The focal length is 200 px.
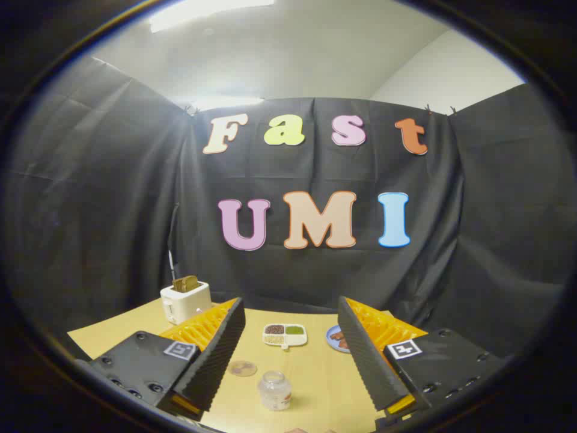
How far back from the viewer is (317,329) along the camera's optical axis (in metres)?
0.624

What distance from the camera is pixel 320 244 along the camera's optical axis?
936 mm

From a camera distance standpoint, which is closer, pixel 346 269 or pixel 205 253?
pixel 346 269

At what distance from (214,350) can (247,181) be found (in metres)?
1.077

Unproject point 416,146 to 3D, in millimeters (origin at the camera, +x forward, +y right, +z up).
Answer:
(879, 713, 466)

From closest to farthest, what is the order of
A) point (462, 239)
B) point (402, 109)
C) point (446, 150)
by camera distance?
point (462, 239)
point (446, 150)
point (402, 109)

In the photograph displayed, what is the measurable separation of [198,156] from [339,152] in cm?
92.1

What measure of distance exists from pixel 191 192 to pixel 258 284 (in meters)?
0.785

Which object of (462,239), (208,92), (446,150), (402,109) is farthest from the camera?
(208,92)

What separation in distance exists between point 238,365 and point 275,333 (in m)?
0.217

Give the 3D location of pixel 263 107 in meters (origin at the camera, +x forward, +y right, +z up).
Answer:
(1.159, -0.180, 0.857)

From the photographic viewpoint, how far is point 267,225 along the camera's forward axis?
1019mm

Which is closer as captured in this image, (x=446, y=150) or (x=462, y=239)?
(x=462, y=239)

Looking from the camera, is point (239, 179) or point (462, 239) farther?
point (239, 179)

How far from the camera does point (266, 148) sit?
1.092m

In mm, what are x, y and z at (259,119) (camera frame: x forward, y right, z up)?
(1145, -198, 734)

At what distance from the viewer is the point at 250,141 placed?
1128mm

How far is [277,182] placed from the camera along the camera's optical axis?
3.406 feet

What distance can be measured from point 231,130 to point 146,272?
116.6 centimetres

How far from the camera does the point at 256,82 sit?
3.516 ft

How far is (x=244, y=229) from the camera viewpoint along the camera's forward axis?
1049mm

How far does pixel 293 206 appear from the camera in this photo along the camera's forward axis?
99.1 cm

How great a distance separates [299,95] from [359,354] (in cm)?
157.6
